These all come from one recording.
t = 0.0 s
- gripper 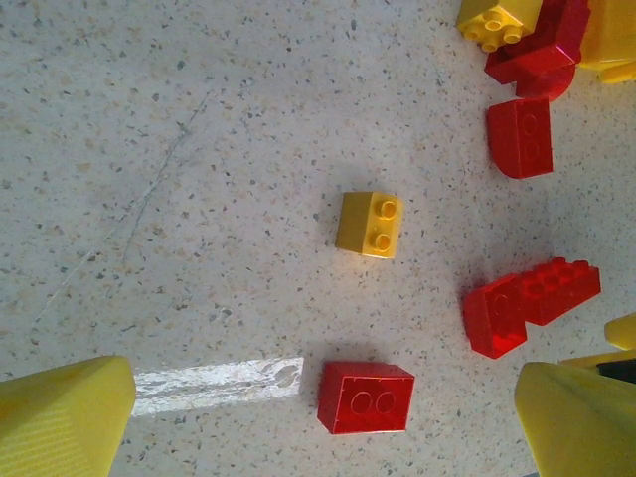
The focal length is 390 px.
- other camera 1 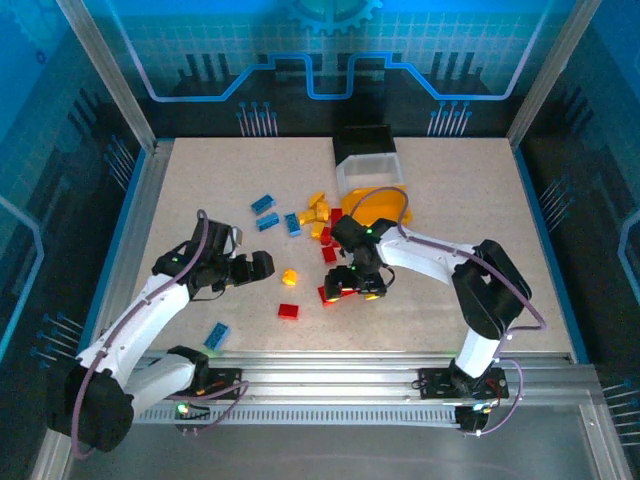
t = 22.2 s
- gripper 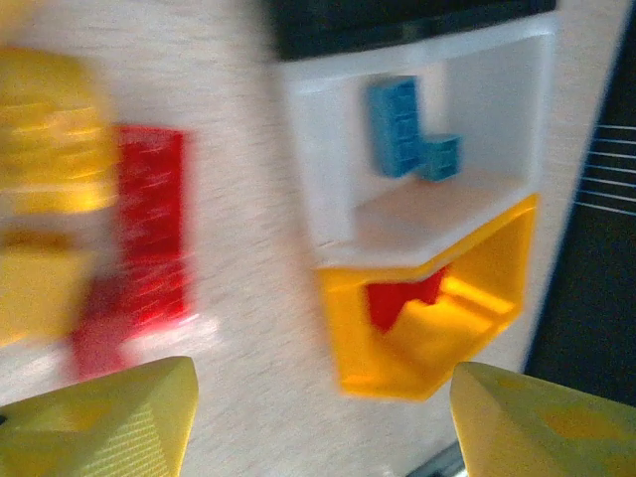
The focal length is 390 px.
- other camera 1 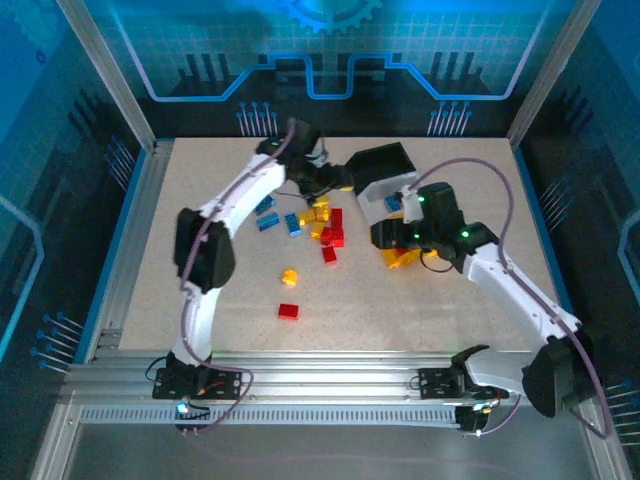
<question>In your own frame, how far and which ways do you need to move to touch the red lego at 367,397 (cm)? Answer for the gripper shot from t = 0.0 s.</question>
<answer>right by 2.4 cm, then down by 9.8 cm, then forward by 7.9 cm</answer>
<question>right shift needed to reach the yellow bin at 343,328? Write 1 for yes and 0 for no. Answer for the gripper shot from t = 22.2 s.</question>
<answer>1</answer>
